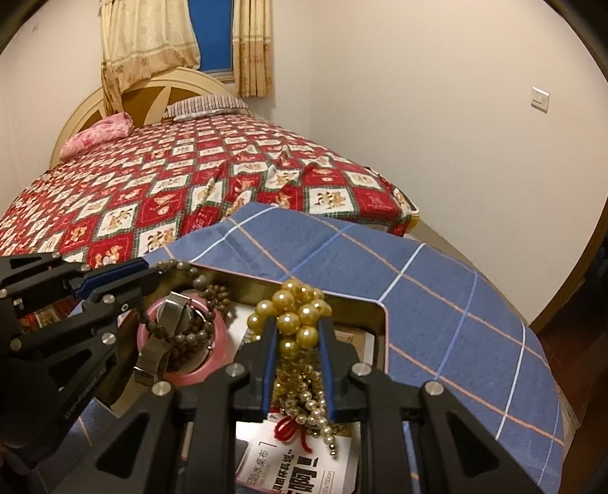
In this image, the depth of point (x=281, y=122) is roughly 84.5 inches.
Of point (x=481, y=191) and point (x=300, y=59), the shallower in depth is point (x=481, y=191).
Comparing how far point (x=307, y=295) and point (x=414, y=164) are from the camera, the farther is point (x=414, y=164).
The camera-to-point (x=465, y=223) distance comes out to 42.3 inches.
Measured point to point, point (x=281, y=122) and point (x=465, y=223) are 73.4 inches apart.
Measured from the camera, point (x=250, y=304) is 8.7 inches away.
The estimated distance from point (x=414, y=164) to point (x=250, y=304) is 55.2 inches.
